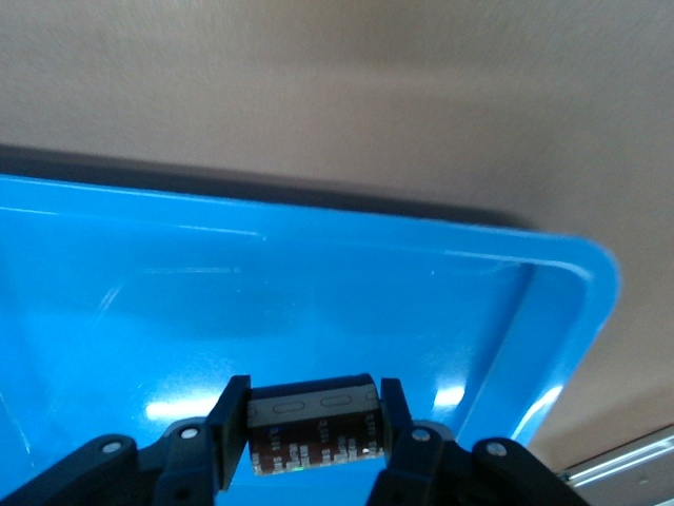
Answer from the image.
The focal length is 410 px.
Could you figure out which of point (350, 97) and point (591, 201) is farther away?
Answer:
point (591, 201)
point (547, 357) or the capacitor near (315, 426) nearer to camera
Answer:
the capacitor near (315, 426)
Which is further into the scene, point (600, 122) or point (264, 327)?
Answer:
point (264, 327)
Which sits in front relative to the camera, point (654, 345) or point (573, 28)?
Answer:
point (573, 28)
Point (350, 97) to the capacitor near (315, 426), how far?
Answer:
approximately 12.4 cm
